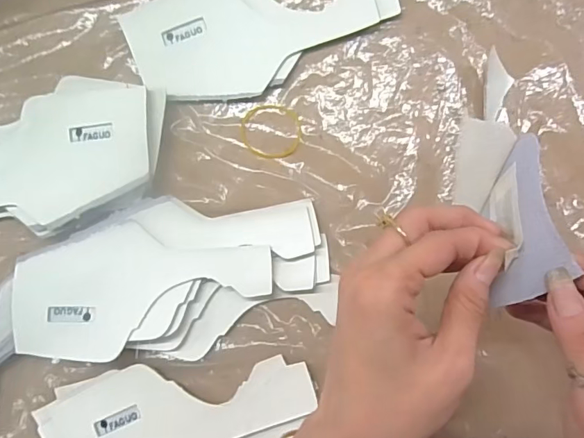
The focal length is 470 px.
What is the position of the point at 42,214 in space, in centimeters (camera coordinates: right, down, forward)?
(-18.5, -0.3, 37.0)

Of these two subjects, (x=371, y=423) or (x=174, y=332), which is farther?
(x=174, y=332)

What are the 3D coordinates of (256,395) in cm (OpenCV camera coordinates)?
(-2.4, 12.9, 35.2)

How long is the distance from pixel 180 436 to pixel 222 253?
13.6 cm

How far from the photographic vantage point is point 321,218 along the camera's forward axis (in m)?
0.348

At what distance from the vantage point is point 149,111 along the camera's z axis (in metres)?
0.355

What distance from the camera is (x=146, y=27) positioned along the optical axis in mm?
371

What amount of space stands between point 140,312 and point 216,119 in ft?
0.501

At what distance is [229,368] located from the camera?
36.2 centimetres

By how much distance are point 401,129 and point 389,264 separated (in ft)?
0.541

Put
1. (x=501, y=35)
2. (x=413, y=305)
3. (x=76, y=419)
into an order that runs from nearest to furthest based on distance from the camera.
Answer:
(x=413, y=305)
(x=501, y=35)
(x=76, y=419)

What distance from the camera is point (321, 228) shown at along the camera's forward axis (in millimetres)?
347

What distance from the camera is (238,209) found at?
35.9 cm

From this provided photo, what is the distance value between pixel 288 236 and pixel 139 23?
20.1 centimetres

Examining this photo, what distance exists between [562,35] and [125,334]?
14.92 inches

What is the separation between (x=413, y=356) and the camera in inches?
8.09

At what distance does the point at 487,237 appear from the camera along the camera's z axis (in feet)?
0.720

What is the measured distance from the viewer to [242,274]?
345 mm

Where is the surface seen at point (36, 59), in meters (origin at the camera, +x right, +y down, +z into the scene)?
(-0.200, -0.127, 0.390)

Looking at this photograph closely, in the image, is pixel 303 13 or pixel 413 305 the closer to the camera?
pixel 413 305

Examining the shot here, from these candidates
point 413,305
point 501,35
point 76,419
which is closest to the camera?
point 413,305

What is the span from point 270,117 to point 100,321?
0.194 meters
